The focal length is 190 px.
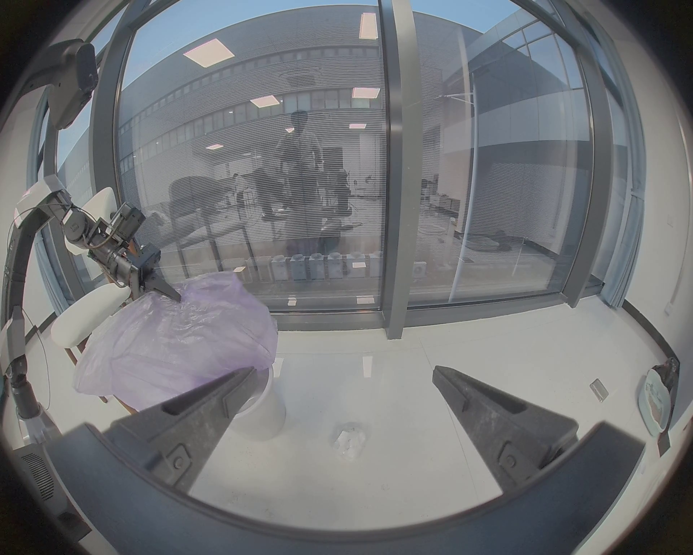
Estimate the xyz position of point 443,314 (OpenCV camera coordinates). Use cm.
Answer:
(48.1, 16.9, 84.7)

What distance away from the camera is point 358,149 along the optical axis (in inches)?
23.29

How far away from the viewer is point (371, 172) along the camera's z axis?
2.073 feet

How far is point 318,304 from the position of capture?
921mm

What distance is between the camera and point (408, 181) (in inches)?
19.64

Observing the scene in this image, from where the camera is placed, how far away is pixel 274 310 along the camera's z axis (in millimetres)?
903

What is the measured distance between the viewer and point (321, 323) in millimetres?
869

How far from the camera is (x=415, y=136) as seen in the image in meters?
0.433

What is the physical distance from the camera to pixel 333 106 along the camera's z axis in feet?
1.672

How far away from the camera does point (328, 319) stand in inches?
33.90
